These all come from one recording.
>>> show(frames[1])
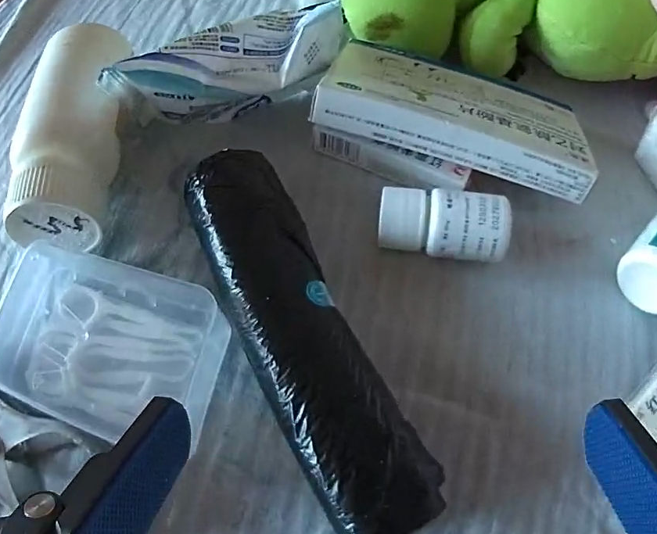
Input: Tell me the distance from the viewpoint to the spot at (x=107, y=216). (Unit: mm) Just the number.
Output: 203
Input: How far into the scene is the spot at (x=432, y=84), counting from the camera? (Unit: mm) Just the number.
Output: 200
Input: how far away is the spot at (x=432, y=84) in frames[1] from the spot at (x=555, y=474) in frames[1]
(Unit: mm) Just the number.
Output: 171
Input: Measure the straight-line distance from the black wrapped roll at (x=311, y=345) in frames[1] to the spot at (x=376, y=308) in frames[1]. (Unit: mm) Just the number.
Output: 43
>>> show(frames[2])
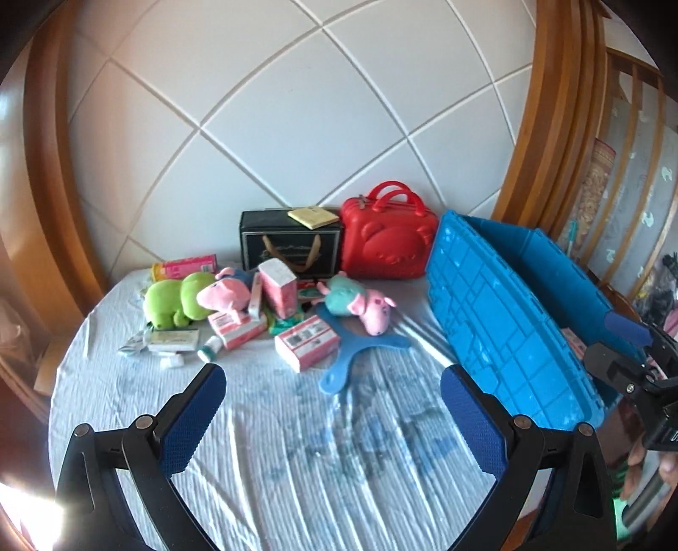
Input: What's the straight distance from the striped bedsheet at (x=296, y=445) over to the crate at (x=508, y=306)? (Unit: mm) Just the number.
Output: 465
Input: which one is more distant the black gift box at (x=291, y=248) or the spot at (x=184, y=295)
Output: black gift box at (x=291, y=248)
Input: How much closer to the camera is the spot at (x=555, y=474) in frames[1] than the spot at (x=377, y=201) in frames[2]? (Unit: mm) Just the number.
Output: 520
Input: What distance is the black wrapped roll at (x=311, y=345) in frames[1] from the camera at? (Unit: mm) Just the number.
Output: 152
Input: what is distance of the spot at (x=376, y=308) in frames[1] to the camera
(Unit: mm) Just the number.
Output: 187
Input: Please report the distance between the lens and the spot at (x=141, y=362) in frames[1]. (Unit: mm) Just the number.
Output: 172
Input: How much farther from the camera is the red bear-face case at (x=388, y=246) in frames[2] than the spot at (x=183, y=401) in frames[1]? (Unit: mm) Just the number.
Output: 551
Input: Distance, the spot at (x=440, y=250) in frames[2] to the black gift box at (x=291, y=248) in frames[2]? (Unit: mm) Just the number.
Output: 397
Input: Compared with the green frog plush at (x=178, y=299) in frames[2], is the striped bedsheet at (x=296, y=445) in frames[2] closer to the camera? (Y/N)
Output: Y.
